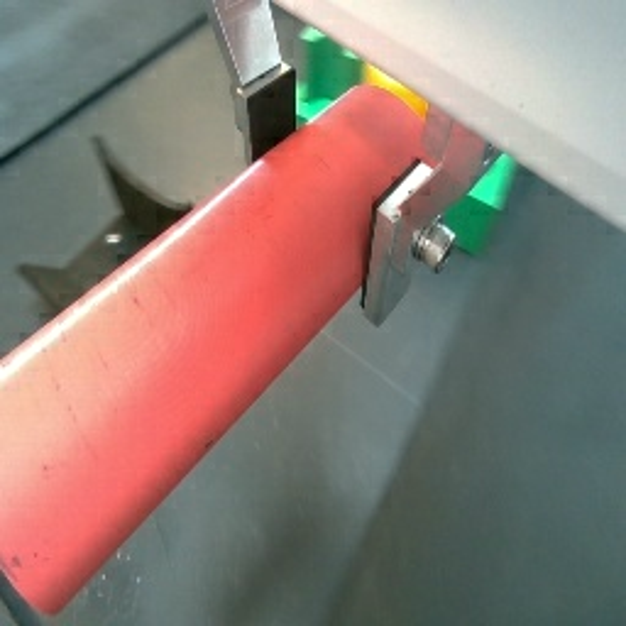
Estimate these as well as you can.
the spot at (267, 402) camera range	30.9 cm
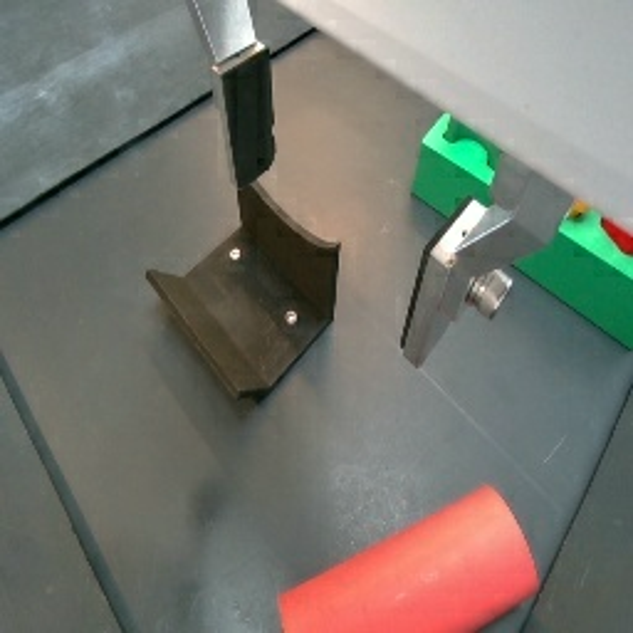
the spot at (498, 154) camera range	35.0 cm
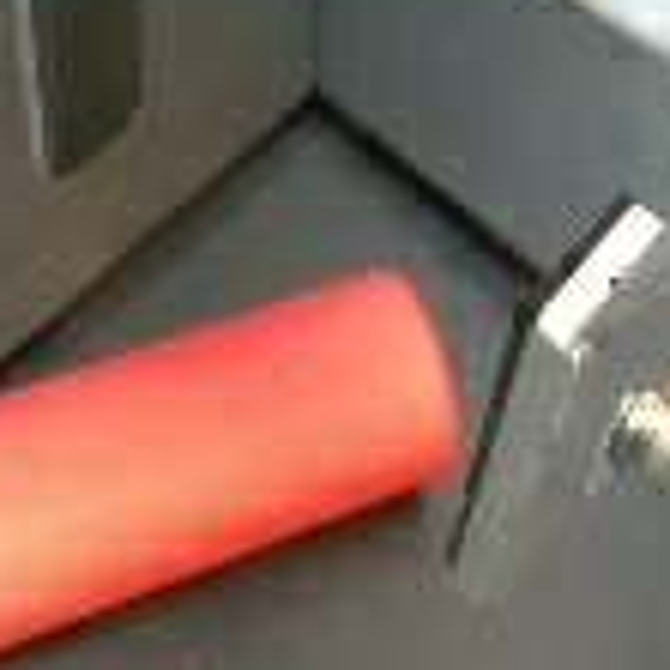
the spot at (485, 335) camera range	32.0 cm
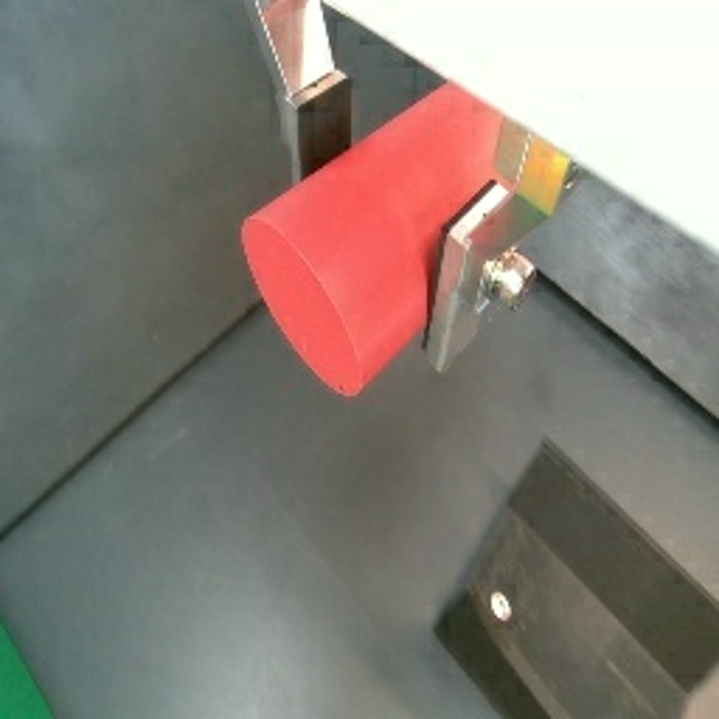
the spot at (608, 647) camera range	24.7 cm
